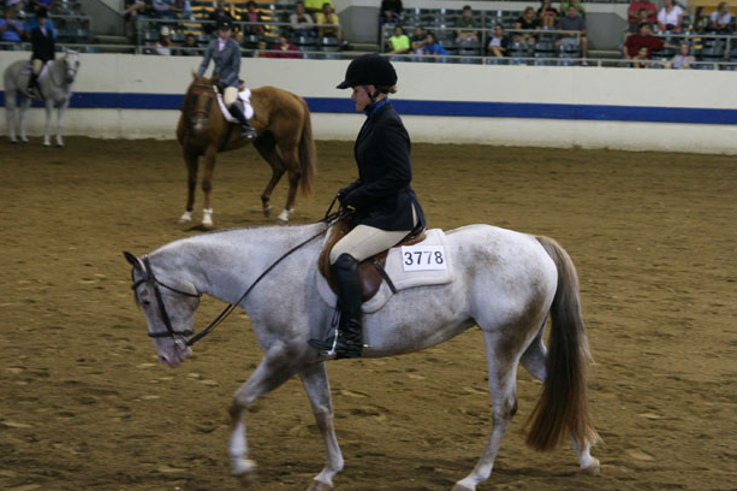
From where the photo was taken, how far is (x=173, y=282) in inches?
209

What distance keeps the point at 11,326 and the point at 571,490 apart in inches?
208

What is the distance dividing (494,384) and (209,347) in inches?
133

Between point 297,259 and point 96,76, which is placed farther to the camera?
point 96,76

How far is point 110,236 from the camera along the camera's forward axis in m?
12.0

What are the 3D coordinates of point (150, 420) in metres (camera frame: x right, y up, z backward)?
(-1.46, -1.18, -6.18)

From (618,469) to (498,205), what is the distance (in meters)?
9.14

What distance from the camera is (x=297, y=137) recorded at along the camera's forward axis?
13537 mm

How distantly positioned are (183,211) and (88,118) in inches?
370

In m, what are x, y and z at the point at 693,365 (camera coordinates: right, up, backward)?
(2.67, -0.99, -7.43)

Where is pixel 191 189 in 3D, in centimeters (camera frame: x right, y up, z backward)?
(-244, 77, -1273)

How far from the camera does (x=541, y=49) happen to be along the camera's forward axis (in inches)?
907

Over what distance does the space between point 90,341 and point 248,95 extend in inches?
244

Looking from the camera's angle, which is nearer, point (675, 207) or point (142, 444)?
point (142, 444)

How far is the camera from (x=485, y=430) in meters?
6.17

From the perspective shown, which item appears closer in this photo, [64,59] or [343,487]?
[343,487]

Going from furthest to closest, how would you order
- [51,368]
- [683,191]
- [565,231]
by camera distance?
1. [683,191]
2. [565,231]
3. [51,368]

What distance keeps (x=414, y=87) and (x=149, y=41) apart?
6.64 meters

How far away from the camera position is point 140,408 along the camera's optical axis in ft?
21.0

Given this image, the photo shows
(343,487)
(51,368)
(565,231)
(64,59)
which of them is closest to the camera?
(343,487)

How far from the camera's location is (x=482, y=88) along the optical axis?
22.3 m

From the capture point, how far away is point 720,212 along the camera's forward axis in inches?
568

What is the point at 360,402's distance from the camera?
6626 mm
